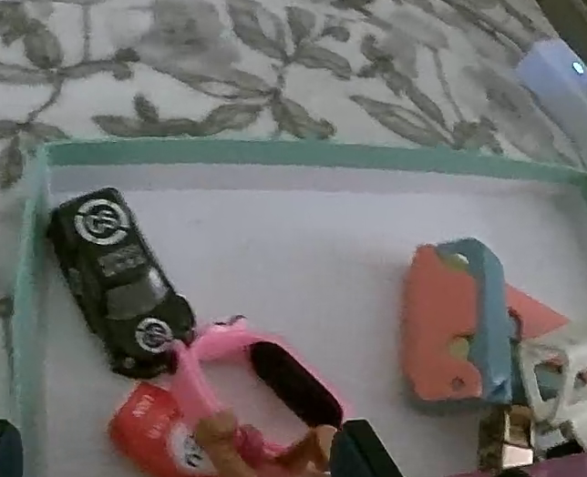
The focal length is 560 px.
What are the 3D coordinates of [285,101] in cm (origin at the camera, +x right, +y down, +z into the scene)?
(-0.2, -7.0, 28.1)

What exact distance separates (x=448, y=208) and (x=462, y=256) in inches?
2.20

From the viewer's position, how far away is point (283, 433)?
189mm

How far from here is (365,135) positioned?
0.285 m

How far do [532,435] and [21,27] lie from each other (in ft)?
1.002

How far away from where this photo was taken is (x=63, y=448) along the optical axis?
164mm

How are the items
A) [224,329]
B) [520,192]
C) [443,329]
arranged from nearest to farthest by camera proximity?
[224,329]
[443,329]
[520,192]

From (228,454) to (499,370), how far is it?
0.106m

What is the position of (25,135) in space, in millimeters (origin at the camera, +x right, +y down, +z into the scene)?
(-117, -48, 227)

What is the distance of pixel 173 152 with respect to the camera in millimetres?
215

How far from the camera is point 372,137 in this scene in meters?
0.286

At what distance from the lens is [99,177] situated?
21.1cm

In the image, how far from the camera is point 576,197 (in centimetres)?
29.6

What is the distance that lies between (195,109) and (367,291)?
11.7 centimetres

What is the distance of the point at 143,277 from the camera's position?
17.8 cm

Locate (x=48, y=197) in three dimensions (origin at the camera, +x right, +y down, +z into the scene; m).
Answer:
(-0.093, -0.017, 0.200)

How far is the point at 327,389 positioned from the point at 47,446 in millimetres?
96

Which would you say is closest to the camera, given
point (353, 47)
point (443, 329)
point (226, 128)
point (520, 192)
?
point (443, 329)

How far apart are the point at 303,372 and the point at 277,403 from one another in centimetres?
1.9

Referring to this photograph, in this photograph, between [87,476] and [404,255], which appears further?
[404,255]

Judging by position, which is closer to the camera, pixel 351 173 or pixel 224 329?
pixel 224 329

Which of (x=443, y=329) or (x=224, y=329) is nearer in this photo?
(x=224, y=329)

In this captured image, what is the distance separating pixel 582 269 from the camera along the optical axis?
28.5cm
